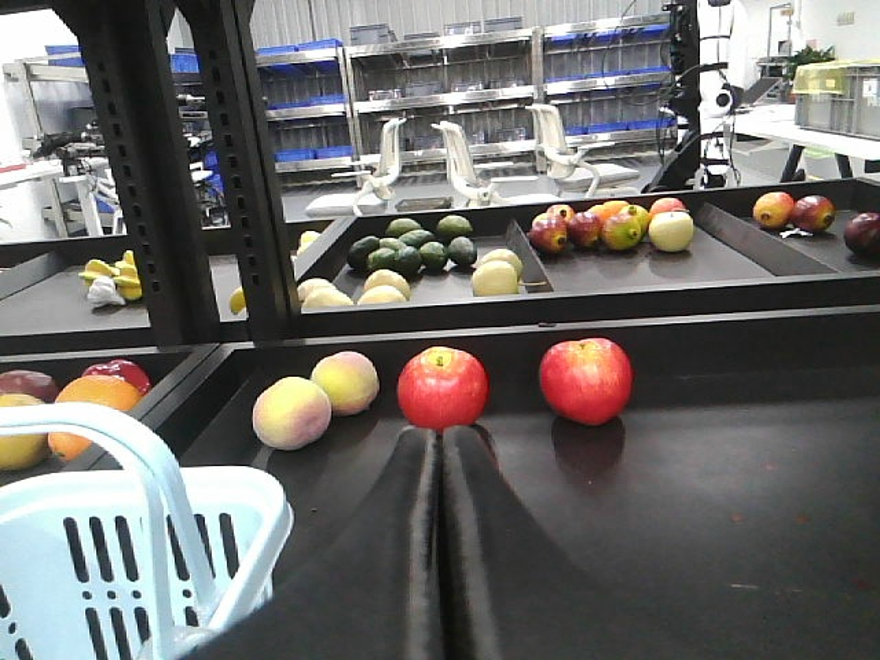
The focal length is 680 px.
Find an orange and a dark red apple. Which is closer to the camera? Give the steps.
Orange: at (96, 388), depth ≈ 75.0 cm
Dark red apple: at (811, 216), depth ≈ 133.0 cm
Comparison: 75.0 < 133.0
Closer to the camera: orange
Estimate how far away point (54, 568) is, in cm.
42.3
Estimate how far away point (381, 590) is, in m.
0.069
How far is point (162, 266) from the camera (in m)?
0.867
